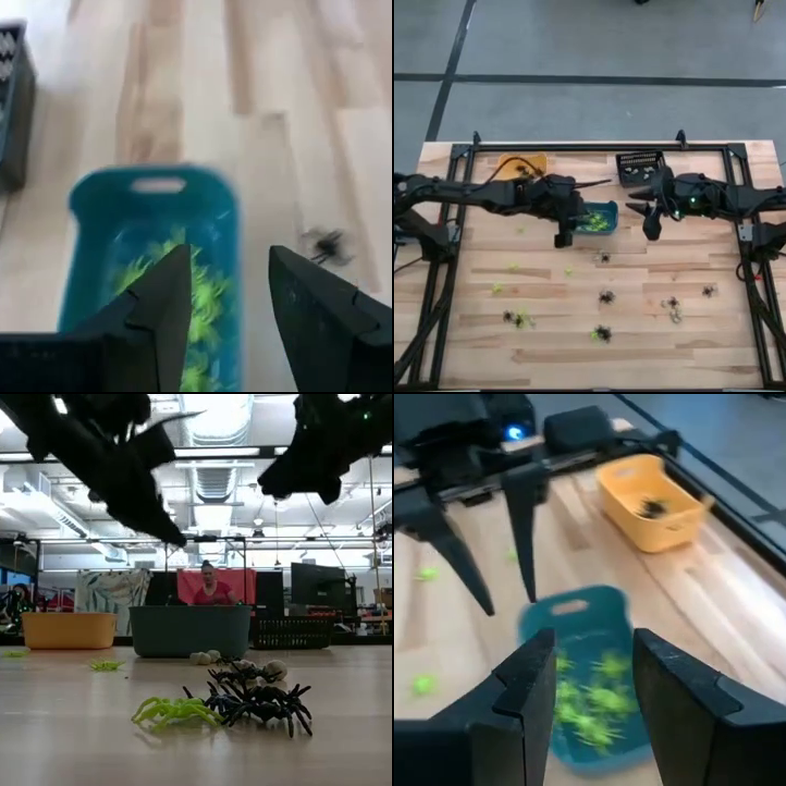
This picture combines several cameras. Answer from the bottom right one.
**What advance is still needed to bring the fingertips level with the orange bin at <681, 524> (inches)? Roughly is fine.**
13

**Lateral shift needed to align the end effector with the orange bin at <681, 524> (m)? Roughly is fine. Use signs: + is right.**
0.12

